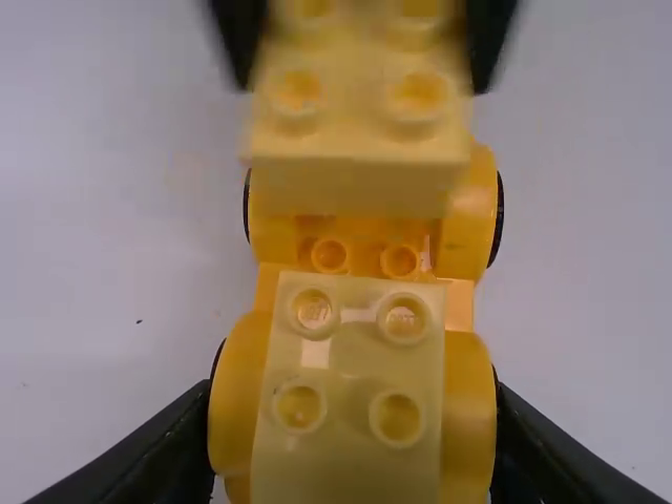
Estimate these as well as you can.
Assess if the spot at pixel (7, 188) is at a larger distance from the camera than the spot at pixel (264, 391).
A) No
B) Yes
B
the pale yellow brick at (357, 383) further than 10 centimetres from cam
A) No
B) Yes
A
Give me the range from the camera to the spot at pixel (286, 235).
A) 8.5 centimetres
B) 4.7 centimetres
A
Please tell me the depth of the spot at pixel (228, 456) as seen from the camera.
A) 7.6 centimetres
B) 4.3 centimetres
A
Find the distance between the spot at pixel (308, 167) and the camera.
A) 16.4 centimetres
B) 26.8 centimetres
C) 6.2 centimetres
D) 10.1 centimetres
C
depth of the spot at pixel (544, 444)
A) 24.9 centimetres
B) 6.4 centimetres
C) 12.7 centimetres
B
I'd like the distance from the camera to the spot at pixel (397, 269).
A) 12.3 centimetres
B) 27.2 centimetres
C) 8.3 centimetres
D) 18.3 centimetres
C
